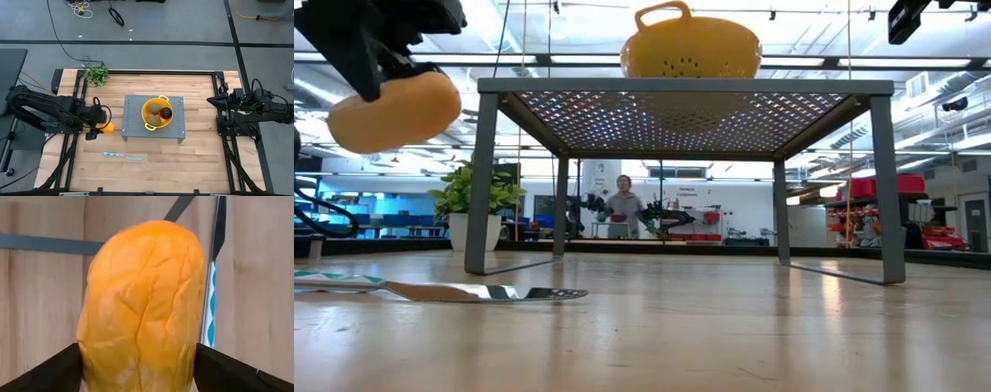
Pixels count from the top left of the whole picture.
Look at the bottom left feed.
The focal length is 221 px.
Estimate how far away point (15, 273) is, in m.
0.236
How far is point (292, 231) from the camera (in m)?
0.287
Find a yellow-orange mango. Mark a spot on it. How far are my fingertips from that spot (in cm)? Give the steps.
Where the fingertips would meet: pixel (138, 355), depth ≈ 11.0 cm
Yellow-orange mango: pixel (138, 321), depth ≈ 8.3 cm
Forward = object depth − fingertip depth = 8.3 − 11.0 = -2.7 cm
Right of the fingertips ≈ -0.2 cm
Down from the fingertips ≈ -1.7 cm
Straight-line distance = √(forward² + right² + down²) = √((-2.7)² + (-0.2)² + (-1.7)²) = 3.2 cm
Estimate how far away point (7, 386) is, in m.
0.064
